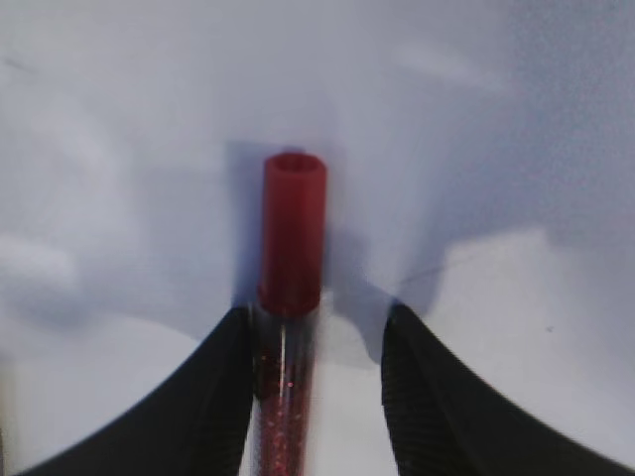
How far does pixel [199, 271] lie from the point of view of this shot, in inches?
4.5 in
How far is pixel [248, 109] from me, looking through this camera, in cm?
9.5 cm
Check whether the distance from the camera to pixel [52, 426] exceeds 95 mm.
yes
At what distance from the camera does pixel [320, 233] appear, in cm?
10.2 cm
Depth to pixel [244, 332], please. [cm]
10.5 cm
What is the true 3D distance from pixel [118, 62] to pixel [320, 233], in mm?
51 mm
